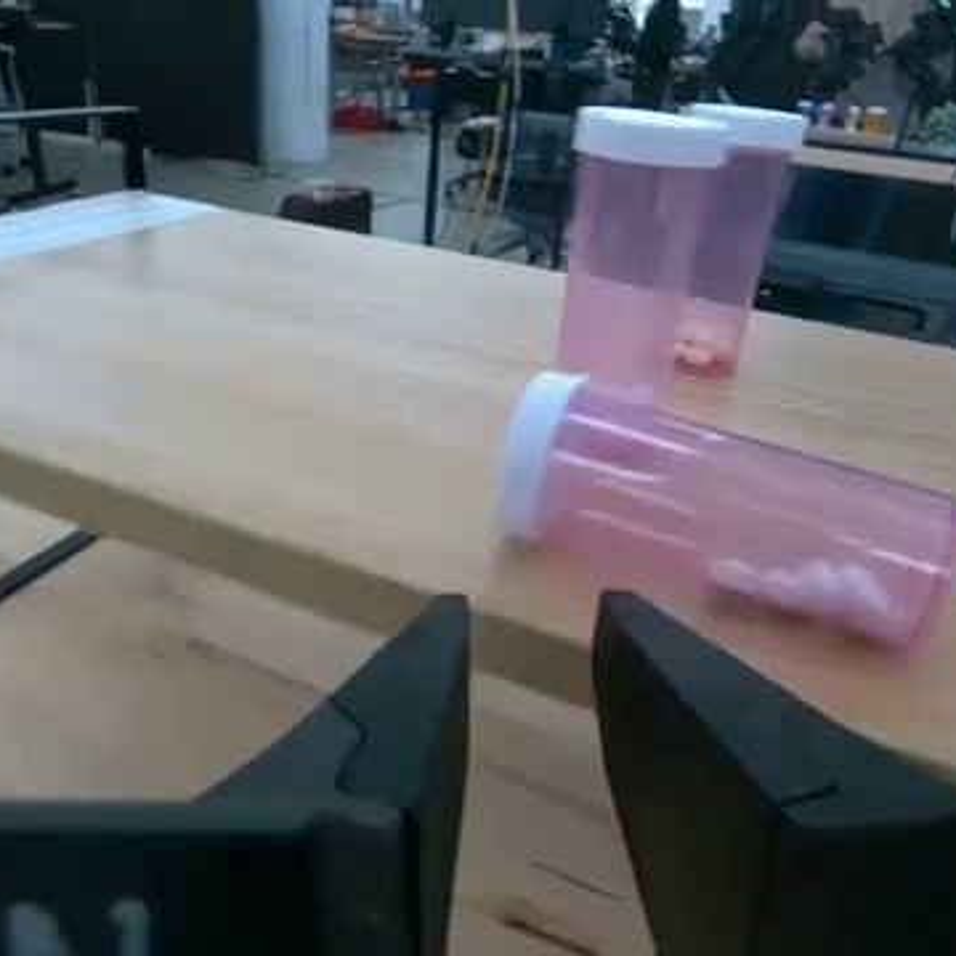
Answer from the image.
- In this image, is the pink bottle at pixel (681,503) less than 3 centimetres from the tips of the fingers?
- no
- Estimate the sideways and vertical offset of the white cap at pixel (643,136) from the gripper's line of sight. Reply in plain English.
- Needs 2.2 centimetres right and 6.0 centimetres up to point at the white cap at pixel (643,136).
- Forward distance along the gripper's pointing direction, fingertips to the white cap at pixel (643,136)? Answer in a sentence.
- The white cap at pixel (643,136) is 6.0 centimetres ahead.
